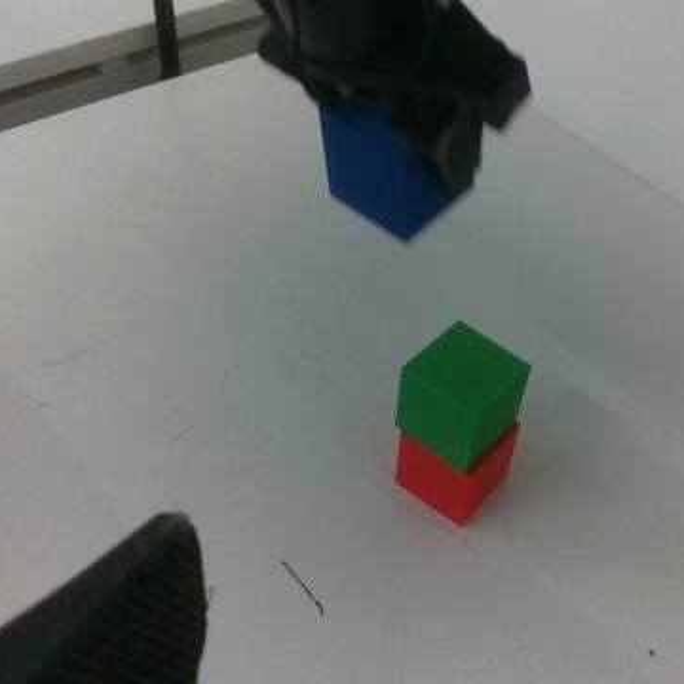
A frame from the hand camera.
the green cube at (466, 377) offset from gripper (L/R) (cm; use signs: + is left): -1.7
